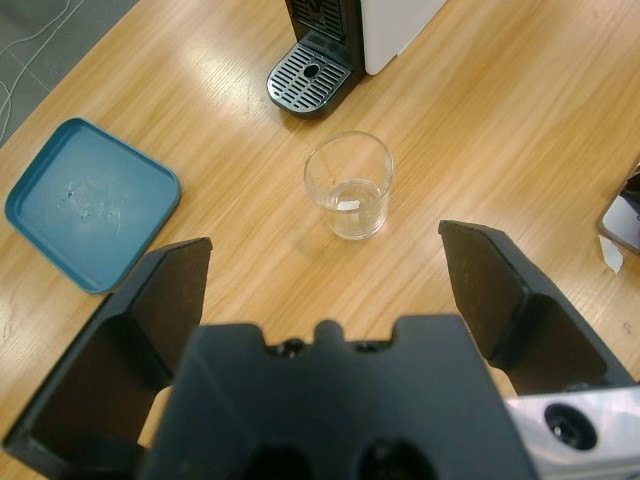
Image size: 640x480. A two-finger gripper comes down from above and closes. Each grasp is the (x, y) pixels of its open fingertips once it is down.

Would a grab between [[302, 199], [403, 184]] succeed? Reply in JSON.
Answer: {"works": true}

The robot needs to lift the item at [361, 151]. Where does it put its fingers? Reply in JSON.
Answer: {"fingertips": [[303, 191], [400, 186]]}

